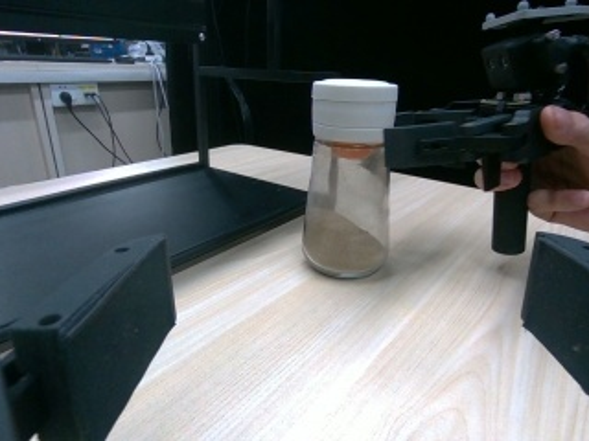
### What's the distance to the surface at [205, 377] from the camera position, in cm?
18.1 centimeters.

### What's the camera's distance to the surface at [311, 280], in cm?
26.3 centimeters.

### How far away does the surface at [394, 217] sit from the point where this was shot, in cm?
37.7 centimeters.

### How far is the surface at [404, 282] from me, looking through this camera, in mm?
261 millimeters.

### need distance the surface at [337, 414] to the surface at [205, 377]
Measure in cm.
6.1 centimeters.

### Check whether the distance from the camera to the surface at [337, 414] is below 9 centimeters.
No.

